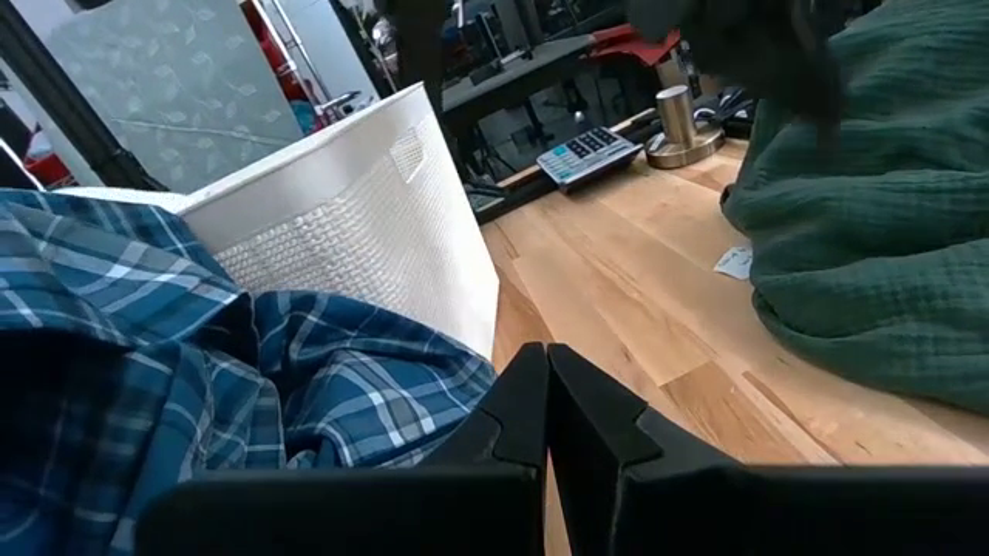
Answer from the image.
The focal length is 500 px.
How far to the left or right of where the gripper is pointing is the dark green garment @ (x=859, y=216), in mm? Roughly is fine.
Right by 204 mm
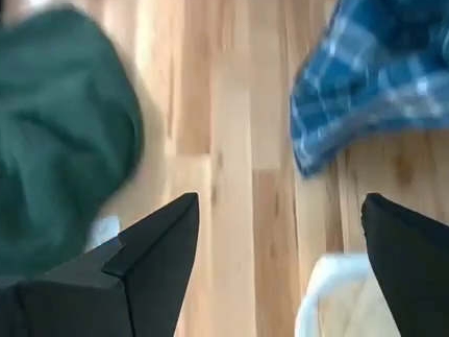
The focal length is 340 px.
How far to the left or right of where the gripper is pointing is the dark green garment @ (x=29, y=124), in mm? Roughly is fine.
Left by 246 mm
